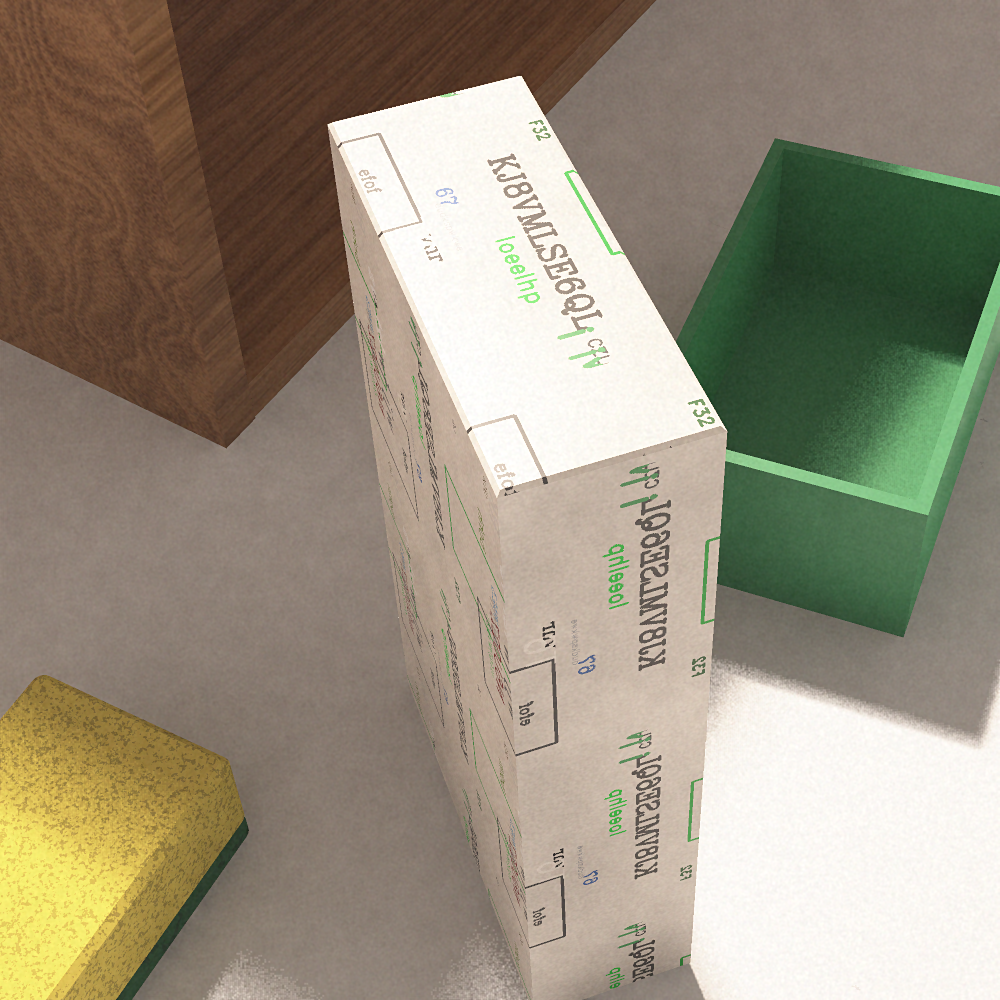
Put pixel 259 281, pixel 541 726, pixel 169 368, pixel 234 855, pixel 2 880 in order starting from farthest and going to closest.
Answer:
pixel 259 281 → pixel 169 368 → pixel 234 855 → pixel 2 880 → pixel 541 726

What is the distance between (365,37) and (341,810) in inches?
11.48

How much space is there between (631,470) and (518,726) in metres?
0.063

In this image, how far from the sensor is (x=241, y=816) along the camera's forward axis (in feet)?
1.446

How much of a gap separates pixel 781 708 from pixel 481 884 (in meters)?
0.088

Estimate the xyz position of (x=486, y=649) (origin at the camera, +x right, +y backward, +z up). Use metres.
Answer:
(-0.002, -0.332, -0.026)

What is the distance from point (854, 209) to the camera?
0.535m

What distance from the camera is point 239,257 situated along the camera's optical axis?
56.2 centimetres

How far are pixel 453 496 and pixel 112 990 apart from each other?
16.1cm

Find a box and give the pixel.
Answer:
[539, 526]

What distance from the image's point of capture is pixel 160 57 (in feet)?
1.432

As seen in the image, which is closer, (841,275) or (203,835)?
(203,835)

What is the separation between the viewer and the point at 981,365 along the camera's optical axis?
48.0cm

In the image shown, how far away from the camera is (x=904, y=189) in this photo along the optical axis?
1.716 ft

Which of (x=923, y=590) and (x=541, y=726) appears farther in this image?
(x=923, y=590)

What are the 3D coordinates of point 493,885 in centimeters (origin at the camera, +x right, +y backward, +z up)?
(-0.1, -42.0, -8.6)

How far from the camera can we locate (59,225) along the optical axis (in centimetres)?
49.9

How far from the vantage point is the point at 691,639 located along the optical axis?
1.068 ft
